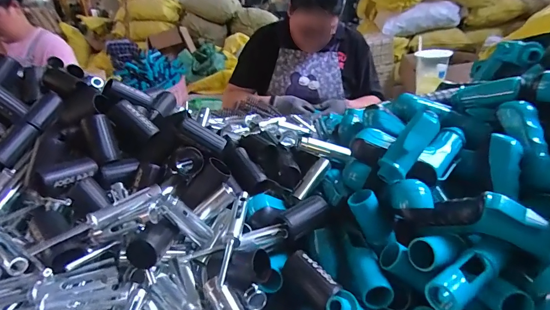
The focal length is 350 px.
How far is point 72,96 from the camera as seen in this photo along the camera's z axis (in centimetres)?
52.0

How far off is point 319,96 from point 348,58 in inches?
8.36

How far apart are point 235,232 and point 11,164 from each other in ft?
0.999

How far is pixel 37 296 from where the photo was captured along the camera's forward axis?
0.325 m

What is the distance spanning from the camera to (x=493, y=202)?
31.6 centimetres

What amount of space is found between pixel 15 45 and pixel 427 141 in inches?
69.49

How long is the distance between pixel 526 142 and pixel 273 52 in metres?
1.112

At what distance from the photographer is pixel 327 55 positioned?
4.399ft

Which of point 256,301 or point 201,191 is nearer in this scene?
point 256,301

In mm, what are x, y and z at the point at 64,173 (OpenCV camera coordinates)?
(-240, 21, 396)

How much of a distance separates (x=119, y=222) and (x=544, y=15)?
683 millimetres

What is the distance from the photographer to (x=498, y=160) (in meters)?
0.388

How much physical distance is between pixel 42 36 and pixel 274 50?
3.235 feet

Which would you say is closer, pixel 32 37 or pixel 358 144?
pixel 358 144

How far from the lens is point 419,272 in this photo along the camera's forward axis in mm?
326

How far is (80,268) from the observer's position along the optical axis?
35.6cm

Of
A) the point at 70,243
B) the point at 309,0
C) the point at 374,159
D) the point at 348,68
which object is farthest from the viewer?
the point at 348,68

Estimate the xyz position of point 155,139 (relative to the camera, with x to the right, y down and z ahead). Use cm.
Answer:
(-15.7, -2.0, 45.6)

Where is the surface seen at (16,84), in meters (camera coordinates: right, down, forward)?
(-0.397, -0.108, 0.533)

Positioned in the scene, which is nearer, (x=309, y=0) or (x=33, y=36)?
(x=309, y=0)

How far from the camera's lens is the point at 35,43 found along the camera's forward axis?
1486 millimetres

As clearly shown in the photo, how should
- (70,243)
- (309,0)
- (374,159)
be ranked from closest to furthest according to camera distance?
(70,243), (374,159), (309,0)

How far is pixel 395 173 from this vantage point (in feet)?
1.252
